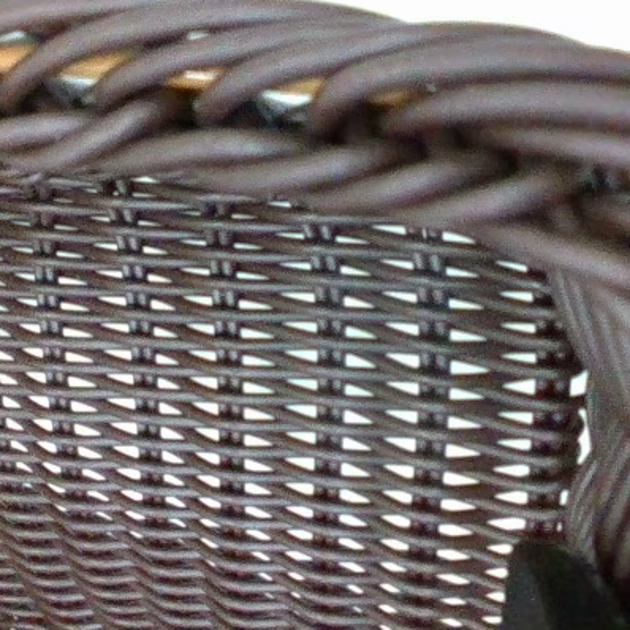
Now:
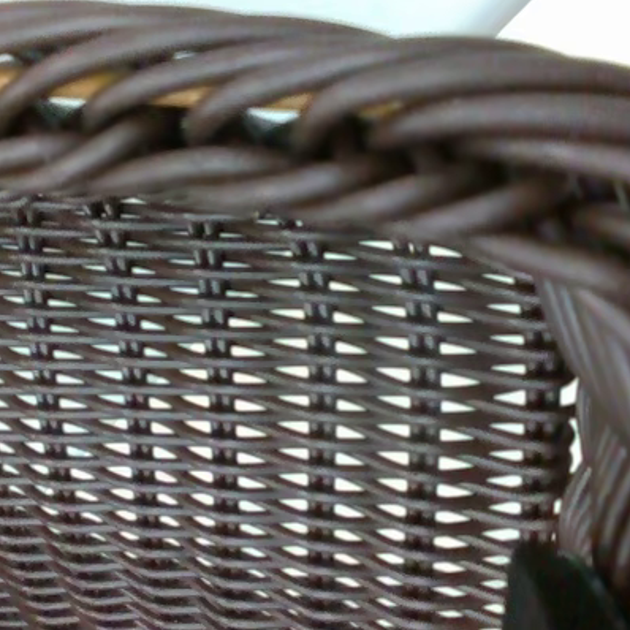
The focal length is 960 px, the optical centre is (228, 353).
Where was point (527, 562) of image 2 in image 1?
on the gripper
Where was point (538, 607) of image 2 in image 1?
on the gripper
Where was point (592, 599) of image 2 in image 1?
on the gripper
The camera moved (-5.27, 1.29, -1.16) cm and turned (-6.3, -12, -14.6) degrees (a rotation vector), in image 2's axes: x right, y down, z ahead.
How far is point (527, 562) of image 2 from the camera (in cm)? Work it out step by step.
Same point in image 1: it moves with the camera, so can't triangulate
Depth ~ 11.5 cm
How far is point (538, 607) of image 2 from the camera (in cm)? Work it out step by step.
Same point in image 1: it moves with the camera, so can't triangulate
Depth ~ 10.5 cm
